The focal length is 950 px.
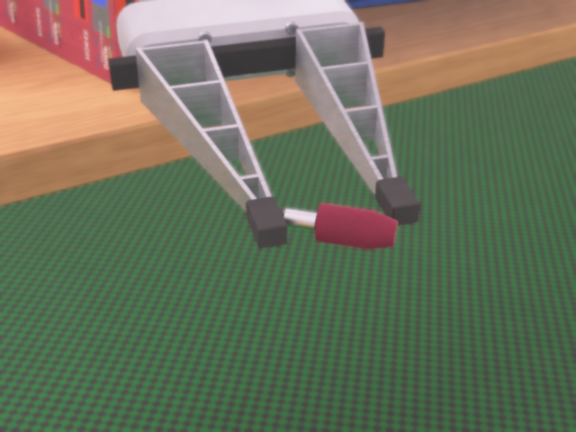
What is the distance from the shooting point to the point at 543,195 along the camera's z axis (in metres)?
2.515

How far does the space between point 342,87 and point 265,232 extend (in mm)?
93

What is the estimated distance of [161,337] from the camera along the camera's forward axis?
1885 mm

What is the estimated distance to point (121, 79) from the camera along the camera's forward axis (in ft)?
1.163

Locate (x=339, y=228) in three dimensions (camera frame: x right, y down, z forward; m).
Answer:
(0.015, 0.004, 0.277)

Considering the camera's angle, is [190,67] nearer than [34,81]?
Yes

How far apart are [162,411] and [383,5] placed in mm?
1049

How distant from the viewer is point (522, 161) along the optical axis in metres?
2.714

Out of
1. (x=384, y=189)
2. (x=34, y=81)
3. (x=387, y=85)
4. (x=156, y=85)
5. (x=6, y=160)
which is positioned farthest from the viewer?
(x=387, y=85)

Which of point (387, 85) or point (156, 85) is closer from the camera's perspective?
point (156, 85)

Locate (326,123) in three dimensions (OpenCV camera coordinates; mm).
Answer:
(14, -33, 343)

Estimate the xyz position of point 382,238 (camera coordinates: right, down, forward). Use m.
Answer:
(0.028, 0.006, 0.276)

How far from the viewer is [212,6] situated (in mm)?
375

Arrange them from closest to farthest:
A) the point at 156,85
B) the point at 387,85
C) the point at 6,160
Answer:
the point at 156,85 → the point at 6,160 → the point at 387,85

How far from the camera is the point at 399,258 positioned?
2.193m

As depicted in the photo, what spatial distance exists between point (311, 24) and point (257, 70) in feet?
0.091

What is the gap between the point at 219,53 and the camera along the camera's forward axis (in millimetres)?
359

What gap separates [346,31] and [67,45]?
0.346 meters

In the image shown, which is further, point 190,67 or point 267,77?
point 267,77

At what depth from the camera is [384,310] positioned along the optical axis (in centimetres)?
199.7

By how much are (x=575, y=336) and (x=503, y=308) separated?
160 mm

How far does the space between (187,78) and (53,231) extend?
197.8 cm

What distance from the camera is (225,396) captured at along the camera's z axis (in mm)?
1725
